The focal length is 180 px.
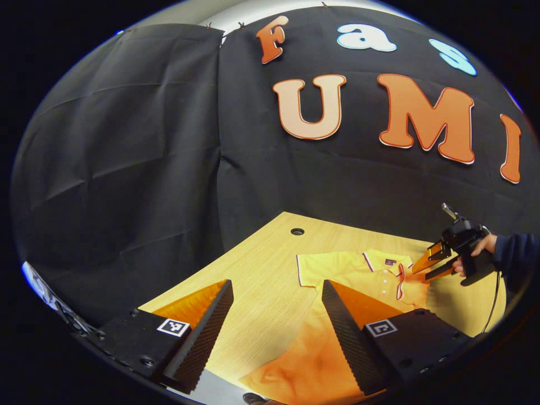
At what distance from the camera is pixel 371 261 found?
1.596ft

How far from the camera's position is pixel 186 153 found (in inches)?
26.32

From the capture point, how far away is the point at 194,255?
0.802 meters

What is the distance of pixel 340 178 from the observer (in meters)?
0.626

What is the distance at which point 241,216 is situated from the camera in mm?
863

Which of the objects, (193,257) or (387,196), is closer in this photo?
(387,196)

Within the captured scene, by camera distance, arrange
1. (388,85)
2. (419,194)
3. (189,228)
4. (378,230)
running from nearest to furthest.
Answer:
(388,85)
(419,194)
(378,230)
(189,228)

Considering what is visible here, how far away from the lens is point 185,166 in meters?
0.684

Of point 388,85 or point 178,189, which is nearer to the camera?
point 388,85

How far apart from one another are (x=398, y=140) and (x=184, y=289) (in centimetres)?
79.3

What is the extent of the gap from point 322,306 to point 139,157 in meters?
0.781

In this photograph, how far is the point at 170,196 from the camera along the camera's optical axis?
0.660 meters

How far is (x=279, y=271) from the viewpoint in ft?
1.556

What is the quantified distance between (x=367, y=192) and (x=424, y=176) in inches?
9.10

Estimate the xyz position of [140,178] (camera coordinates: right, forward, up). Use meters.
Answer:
(-0.490, 0.547, 0.104)

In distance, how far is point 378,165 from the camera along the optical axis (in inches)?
20.53

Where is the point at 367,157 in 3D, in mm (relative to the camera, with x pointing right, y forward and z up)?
(326, 526, 173)

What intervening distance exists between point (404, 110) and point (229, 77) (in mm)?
761

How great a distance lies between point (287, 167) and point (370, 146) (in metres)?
0.353

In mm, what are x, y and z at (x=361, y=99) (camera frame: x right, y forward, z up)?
(296, 443, 390)

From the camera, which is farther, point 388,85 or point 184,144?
point 184,144

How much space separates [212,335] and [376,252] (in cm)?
62.0

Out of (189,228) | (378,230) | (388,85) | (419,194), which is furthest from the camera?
(189,228)
